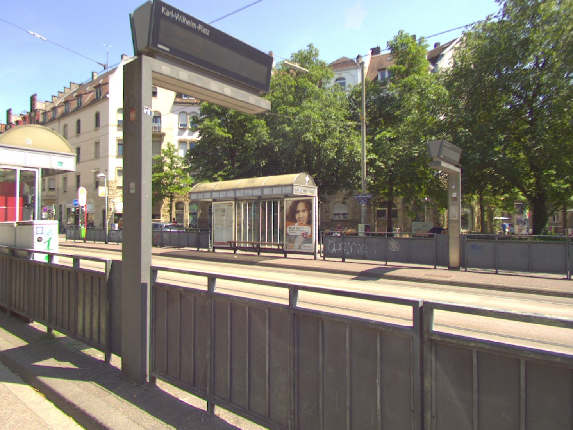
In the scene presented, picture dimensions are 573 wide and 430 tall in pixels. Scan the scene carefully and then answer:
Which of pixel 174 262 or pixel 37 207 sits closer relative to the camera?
pixel 37 207

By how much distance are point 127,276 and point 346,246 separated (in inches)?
268

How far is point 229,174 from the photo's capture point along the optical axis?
2832 centimetres

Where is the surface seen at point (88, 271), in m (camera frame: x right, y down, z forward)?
(-6.00, 1.66, 11.31)

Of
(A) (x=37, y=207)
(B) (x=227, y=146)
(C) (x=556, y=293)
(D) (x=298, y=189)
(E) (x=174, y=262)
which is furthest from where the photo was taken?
(B) (x=227, y=146)

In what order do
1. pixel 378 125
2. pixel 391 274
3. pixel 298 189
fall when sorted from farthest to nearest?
pixel 378 125 > pixel 298 189 > pixel 391 274

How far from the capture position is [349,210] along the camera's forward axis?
43.8 metres

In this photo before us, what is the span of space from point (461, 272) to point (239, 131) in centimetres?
2165

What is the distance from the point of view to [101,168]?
140ft

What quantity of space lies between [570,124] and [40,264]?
20.8 metres

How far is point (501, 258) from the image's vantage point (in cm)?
1036

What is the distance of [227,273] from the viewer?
1114cm

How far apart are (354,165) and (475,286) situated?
53.3ft

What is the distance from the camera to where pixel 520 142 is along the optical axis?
21.7 meters

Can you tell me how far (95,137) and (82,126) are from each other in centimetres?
410

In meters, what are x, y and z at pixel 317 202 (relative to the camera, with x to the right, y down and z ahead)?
(1.03, -0.43, 13.60)

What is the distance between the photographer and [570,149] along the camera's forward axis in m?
17.5

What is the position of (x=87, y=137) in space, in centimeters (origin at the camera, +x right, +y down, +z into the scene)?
(-2430, -920, 4525)

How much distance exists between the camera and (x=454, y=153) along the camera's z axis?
34.6ft

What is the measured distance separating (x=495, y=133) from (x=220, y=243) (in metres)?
12.6

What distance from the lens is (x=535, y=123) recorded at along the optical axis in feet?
58.6

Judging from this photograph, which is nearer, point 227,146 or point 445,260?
point 445,260

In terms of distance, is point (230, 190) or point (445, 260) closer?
point (445, 260)
